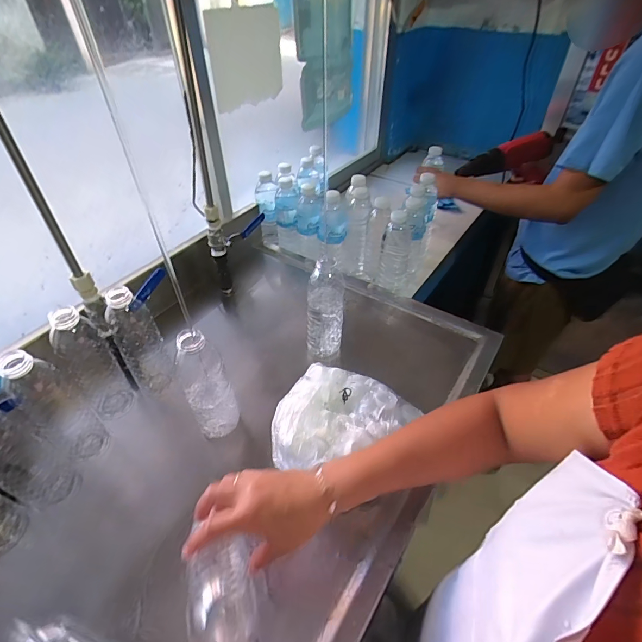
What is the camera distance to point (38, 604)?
1.501ft

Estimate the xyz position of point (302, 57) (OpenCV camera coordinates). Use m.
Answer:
(-0.044, -0.624, 0.904)

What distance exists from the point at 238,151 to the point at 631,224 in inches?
35.68

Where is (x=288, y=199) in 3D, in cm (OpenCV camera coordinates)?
(-7.6, -28.3, 88.8)

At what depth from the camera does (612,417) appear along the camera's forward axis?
0.907 ft

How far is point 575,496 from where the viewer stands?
0.837 feet

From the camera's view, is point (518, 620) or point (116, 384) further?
point (116, 384)

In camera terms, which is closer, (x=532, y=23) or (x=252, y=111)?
(x=252, y=111)

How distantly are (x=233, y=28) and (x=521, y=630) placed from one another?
1025 millimetres

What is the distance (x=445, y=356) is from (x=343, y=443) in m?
0.326

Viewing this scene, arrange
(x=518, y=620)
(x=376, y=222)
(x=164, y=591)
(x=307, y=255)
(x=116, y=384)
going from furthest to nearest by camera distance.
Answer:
(x=307, y=255), (x=376, y=222), (x=116, y=384), (x=164, y=591), (x=518, y=620)

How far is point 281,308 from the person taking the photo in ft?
2.816

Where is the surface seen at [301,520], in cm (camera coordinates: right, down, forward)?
(-1.9, 19.5, 37.4)

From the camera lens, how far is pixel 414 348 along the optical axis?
749 millimetres

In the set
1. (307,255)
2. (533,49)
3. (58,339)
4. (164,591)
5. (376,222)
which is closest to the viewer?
(164,591)

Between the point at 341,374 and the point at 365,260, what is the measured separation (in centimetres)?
35.8

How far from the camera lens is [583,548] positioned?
229 mm

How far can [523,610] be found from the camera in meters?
0.235

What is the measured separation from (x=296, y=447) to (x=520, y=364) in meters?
0.917

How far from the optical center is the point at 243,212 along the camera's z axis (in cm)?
88.6

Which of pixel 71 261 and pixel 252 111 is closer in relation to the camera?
pixel 71 261

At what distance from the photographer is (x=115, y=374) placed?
2.050 feet

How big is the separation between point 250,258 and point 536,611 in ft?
2.767
